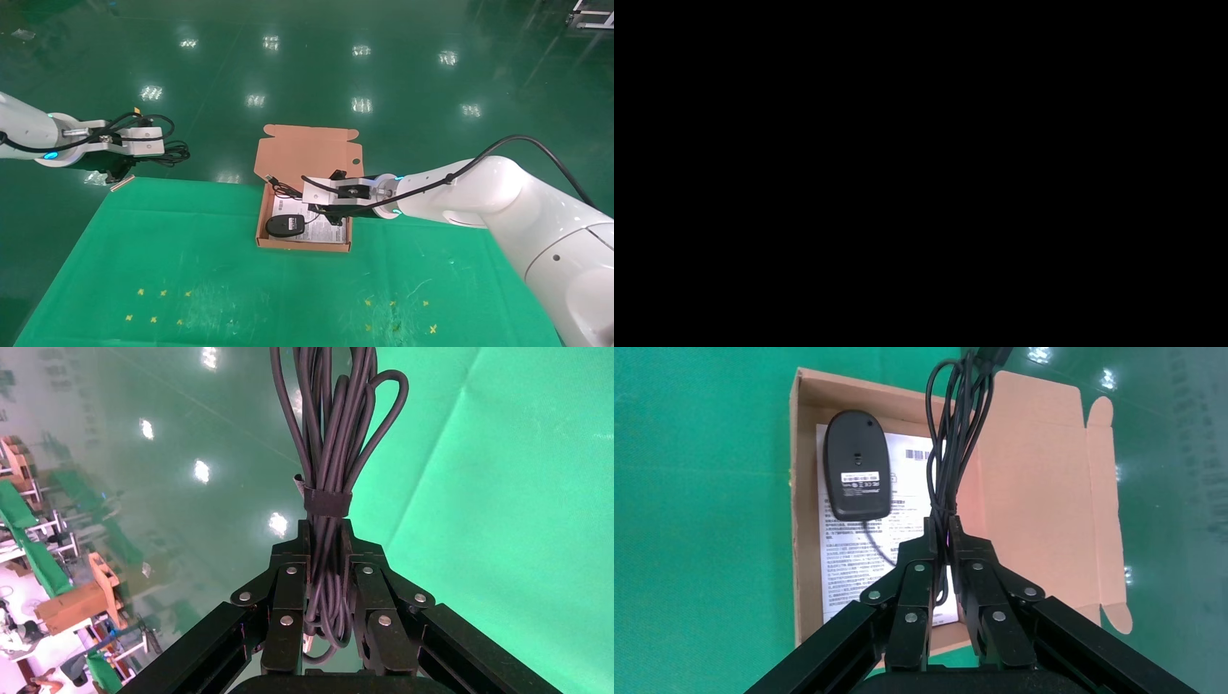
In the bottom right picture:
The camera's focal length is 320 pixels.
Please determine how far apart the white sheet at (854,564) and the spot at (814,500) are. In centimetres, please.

7.0 cm

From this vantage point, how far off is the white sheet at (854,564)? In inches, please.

11.6 in

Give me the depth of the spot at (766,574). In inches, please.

10.3 in

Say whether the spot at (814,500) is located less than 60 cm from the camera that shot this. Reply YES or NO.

YES

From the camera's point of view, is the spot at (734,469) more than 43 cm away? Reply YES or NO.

NO

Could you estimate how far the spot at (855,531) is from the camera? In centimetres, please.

29.9 cm

